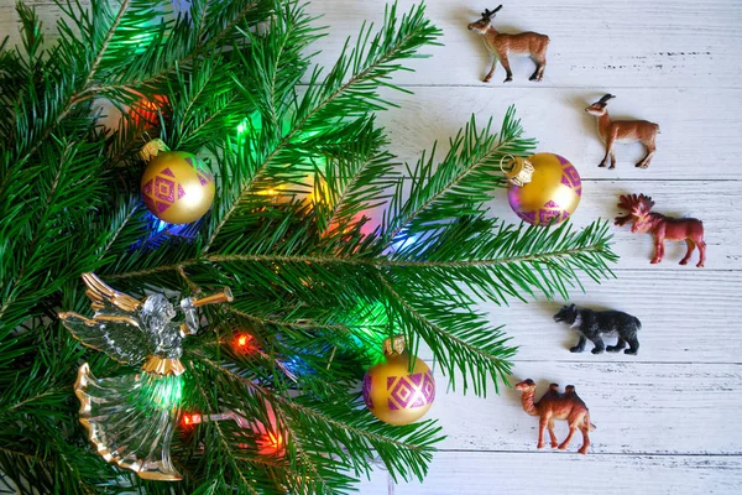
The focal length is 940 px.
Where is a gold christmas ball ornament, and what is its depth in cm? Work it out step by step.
Location: (398, 386)
Endpoints: (393, 338), (402, 423)
Size in the image = √((402 − 393)² + (423 − 338)²) = 85 px
Real size ≈ 4.5 cm
Distance = focal length × real size ÷ size in the image = 940 × 4.5 ÷ 85 = 49.8 cm
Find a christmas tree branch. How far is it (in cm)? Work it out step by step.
Location: (455, 178)
Endpoints: (385, 234), (520, 125)
Size in the image = √((520 − 385)² + (234 − 125)²) = 174 px
Real size ≈ 8.9 cm
Distance = focal length × real size ÷ size in the image = 940 × 8.9 ÷ 174 = 48.1 cm
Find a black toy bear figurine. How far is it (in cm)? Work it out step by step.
Location: (600, 328)
Endpoints: (554, 317), (638, 340)
Size in the image = √((638 − 554)² + (340 − 317)²) = 87 px
Real size ≈ 5.0 cm
Distance = focal length × real size ÷ size in the image = 940 × 5.0 ÷ 87 = 54.0 cm
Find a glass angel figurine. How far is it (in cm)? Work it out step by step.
Location: (141, 395)
Endpoints: (134, 298), (141, 477)
Size in the image = √((141 − 134)² + (477 − 298)²) = 179 px
Real size ≈ 7.6 cm
Distance = focal length × real size ÷ size in the image = 940 × 7.6 ÷ 179 = 39.9 cm
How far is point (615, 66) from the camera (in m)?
0.541
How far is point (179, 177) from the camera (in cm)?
46.0
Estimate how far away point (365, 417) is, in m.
0.499
